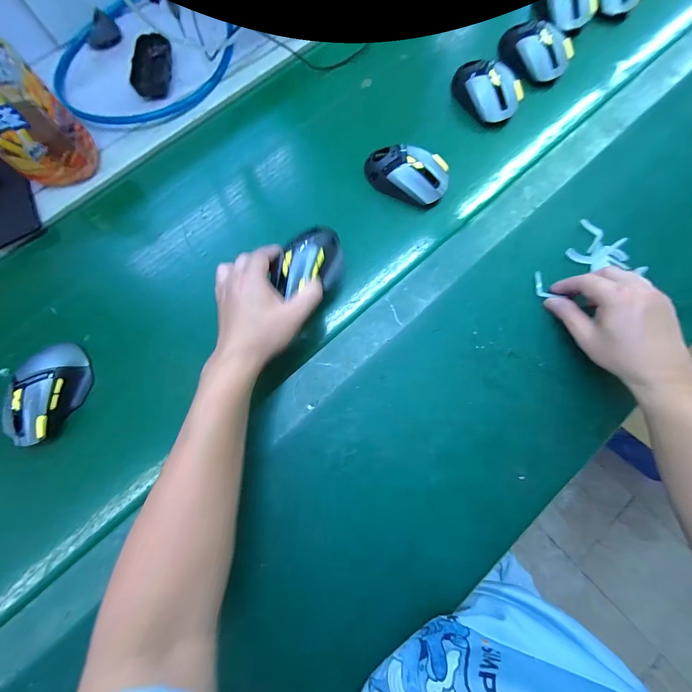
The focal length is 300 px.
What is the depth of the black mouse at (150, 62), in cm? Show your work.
Opposite edges: (152, 32), (149, 100)
Actual size ≈ 10.5 cm
Size in pixels = √((152 - 149)² + (100 - 32)²) = 68 px
Distance = focal length × actual size / size in pixels = 300 × 10.5 / 68 = 46.3 cm
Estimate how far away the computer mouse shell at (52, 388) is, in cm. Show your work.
Opposite edges: (81, 348), (8, 437)
Actual size ≈ 13.4 cm
Size in pixels = √((81 - 8)² + (437 - 348)²) = 115 px
Distance = focal length × actual size / size in pixels = 300 × 13.4 / 115 = 35.0 cm
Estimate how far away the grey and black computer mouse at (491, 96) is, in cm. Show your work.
Opposite edges: (451, 92), (523, 92)
Actual size ≈ 10.7 cm
Size in pixels = 523 - 451 = 72 px
Distance = focal length × actual size / size in pixels = 300 × 10.7 / 72 = 44.6 cm
